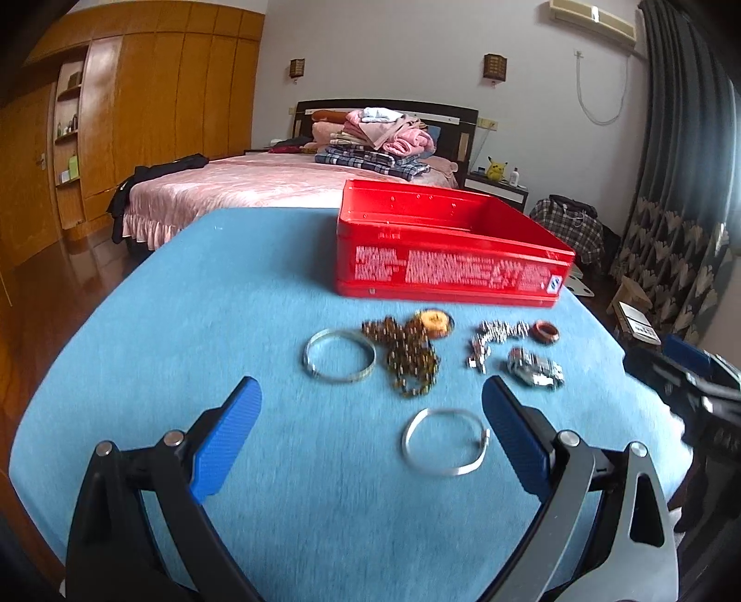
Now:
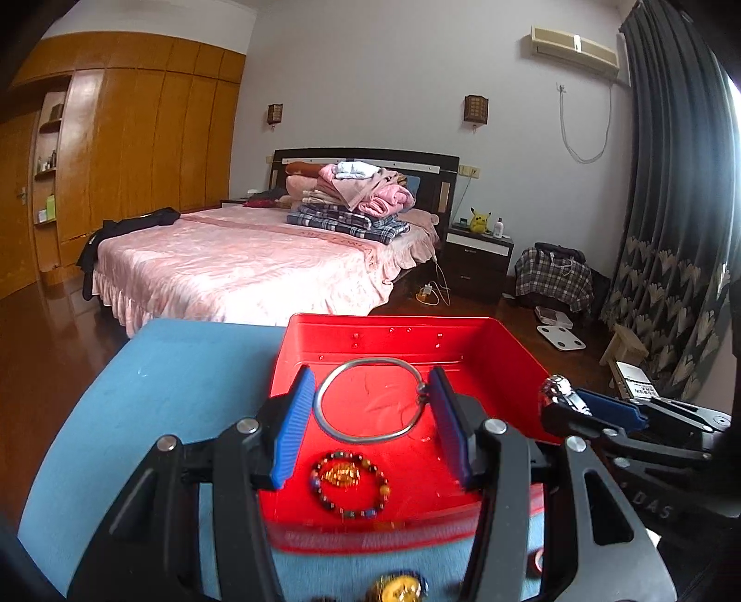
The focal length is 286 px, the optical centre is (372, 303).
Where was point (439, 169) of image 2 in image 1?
[458, 121]
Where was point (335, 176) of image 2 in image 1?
[361, 120]
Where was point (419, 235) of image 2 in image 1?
[439, 179]
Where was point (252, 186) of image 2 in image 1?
[275, 136]
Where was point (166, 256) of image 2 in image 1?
[207, 184]
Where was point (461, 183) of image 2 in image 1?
[480, 135]
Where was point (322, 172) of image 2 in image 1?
[349, 116]
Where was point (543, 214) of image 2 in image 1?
[558, 169]
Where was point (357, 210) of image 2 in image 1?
[381, 149]
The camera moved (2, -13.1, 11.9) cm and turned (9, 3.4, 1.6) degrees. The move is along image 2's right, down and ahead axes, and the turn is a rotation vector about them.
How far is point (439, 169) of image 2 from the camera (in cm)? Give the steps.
In image 1: (458, 121)
Lens distortion: too large to triangulate
Depth by eye ≈ 211.6 cm
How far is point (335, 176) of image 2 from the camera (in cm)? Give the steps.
In image 1: (361, 120)
Lens distortion: too large to triangulate
Depth by eye ≈ 129.3 cm
